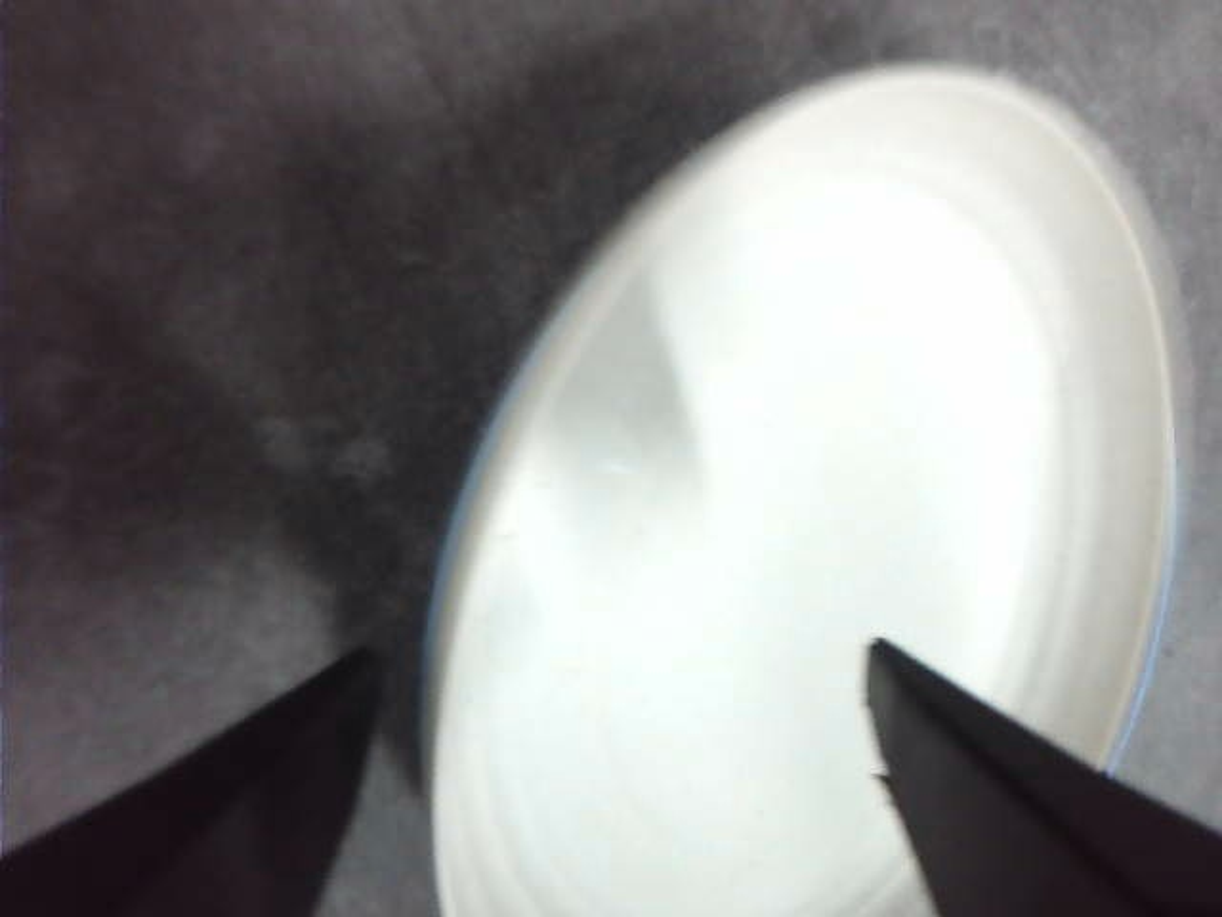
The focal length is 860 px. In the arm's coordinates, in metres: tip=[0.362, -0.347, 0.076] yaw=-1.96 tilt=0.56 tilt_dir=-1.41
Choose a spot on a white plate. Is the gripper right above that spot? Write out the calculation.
White plate: at (821, 476)
Where the gripper would land: (547, 618)
Error right in the picture ≈ 0.065 m
Error up in the picture ≈ 0.021 m
Picture right, in the arm's axes = (cos(yaw), sin(yaw)) = (cos(-1.96), sin(-1.96)) = (-0.379, -0.925)
Picture up, in the arm's axes = (-sin(yaw), cos(yaw)) = (0.925, -0.379)
Move = error right × picture right + error up × picture up = 0.065 × (-0.379, -0.925) + 0.021 × (0.925, -0.379) = (-0.005, -0.068) m
Goal = tip + move = (0.362, -0.347) + (-0.005, -0.068) = (0.357, -0.415) m
Length of the move = √((-0.005)² + (-0.068)²) = 0.068 m
Lined up (within 0.02 m)? 0.068 ≥ 0.02, so no
